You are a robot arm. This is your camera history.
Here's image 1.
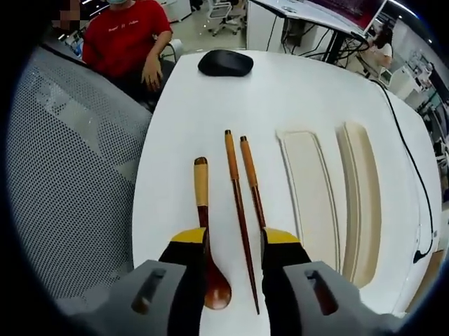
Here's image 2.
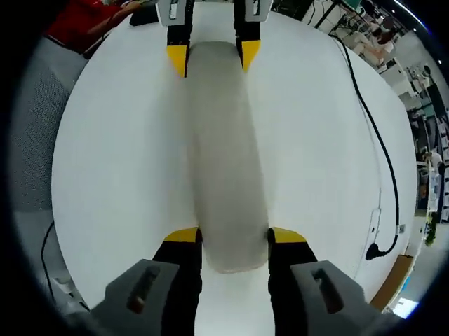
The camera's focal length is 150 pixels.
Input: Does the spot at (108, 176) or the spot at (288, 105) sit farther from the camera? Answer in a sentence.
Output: Between the spot at (108, 176) and the spot at (288, 105), the greater distance from the camera belongs to the spot at (288, 105).
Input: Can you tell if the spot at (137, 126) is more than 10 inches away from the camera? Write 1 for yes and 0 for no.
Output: 0
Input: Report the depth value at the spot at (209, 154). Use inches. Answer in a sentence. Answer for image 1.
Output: The camera depth at the spot at (209, 154) is 7 inches.
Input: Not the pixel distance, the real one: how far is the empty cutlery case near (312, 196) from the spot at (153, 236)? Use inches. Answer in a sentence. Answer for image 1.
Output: The distance of the empty cutlery case near (312, 196) from the spot at (153, 236) is about 7 inches.
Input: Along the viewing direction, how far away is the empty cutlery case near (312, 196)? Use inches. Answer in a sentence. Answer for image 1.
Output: From the look of it, the empty cutlery case near (312, 196) is 6 inches from the camera.
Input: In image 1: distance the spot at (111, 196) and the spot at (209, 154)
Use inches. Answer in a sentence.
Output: As the crow flies, the spot at (111, 196) to the spot at (209, 154) is 6 inches.
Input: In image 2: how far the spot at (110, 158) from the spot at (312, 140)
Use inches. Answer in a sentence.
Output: From the spot at (110, 158) to the spot at (312, 140) it is 9 inches.
